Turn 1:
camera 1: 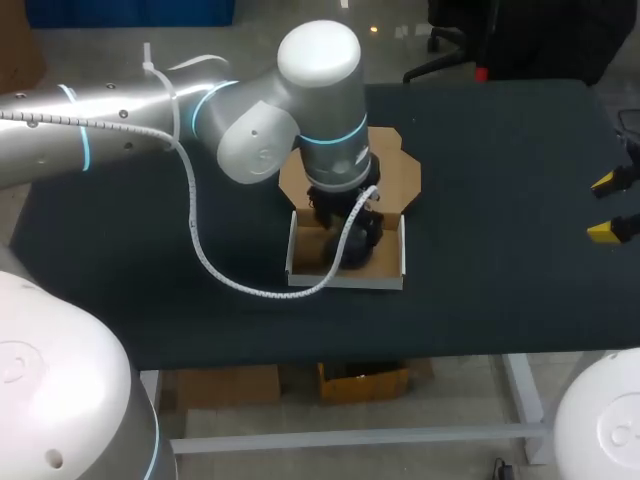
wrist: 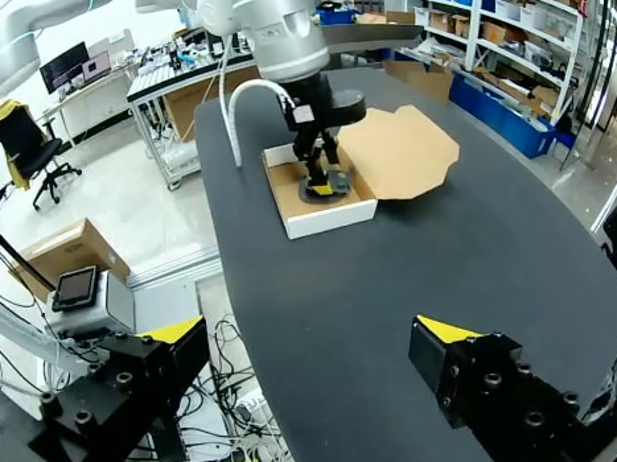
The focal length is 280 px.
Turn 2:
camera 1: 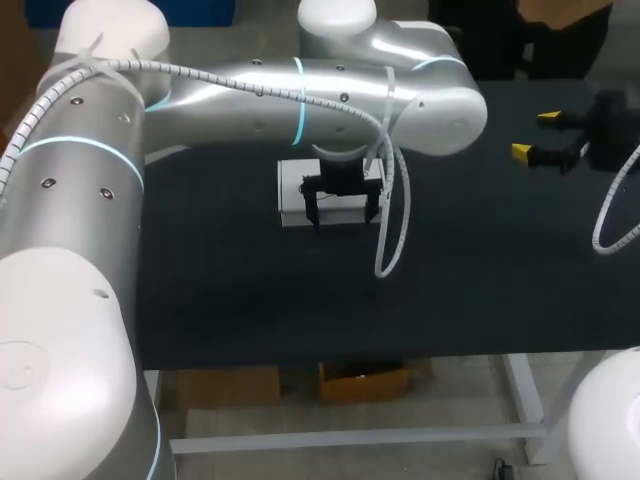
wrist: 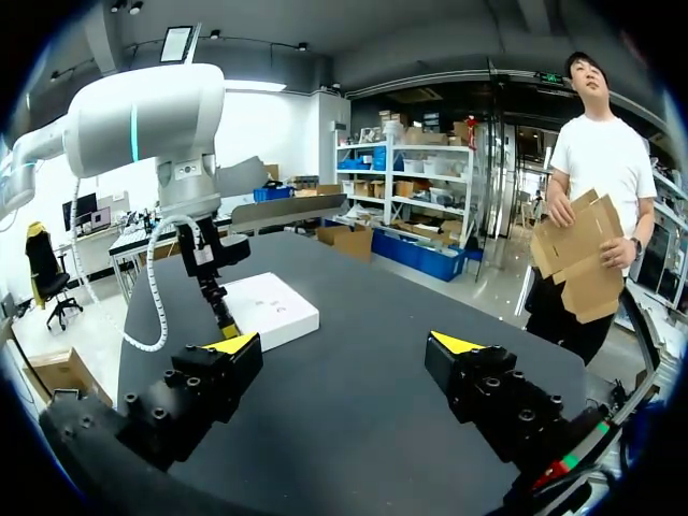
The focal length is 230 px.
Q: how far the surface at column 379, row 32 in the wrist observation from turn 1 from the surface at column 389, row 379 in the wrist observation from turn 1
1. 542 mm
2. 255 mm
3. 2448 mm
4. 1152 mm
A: 3
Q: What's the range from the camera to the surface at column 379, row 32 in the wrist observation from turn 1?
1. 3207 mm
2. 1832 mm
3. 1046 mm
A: 2
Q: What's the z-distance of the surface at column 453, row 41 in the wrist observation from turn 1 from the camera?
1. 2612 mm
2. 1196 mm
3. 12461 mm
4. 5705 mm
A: 1
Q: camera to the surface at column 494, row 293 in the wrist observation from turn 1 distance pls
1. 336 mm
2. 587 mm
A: 1
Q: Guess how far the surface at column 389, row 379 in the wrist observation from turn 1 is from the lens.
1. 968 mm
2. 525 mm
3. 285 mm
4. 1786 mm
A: 3
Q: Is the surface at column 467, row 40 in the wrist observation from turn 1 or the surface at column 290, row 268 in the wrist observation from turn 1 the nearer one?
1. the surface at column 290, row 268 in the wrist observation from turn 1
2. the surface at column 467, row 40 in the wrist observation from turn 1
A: 1
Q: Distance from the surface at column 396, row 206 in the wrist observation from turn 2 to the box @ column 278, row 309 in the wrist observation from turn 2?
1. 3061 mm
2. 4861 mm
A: 1
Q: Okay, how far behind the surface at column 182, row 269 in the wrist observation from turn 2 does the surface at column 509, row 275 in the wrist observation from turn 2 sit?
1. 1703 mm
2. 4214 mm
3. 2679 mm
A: 1
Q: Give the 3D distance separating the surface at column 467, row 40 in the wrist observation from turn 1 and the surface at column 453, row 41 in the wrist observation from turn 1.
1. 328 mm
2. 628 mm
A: 2
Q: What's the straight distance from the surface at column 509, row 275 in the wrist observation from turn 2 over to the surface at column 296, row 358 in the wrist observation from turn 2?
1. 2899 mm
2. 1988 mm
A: 1
